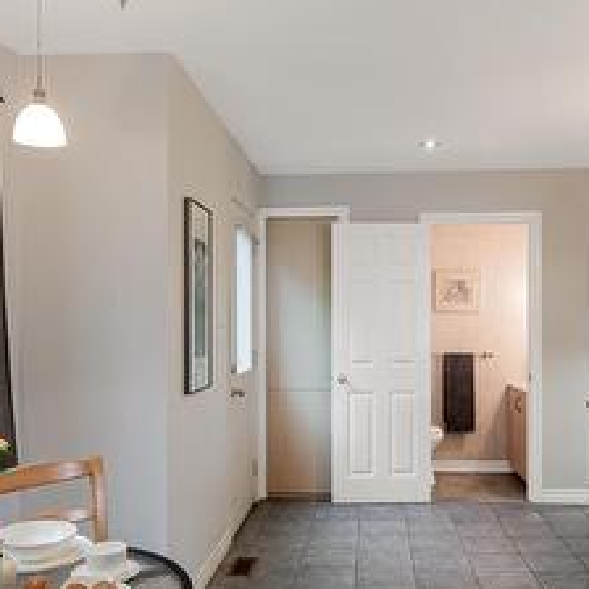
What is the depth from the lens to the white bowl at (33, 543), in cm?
178.8
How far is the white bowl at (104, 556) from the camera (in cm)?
168.3
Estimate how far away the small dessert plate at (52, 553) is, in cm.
176.3
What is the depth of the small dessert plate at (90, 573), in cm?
165.2
